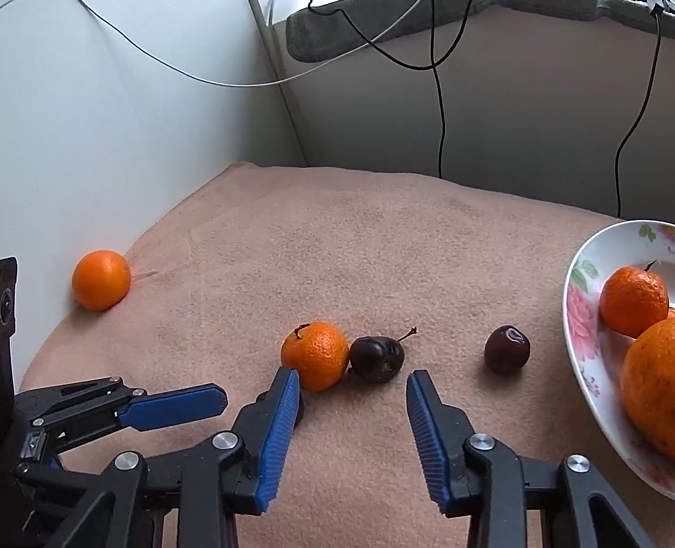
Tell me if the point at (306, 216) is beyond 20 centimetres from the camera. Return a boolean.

true

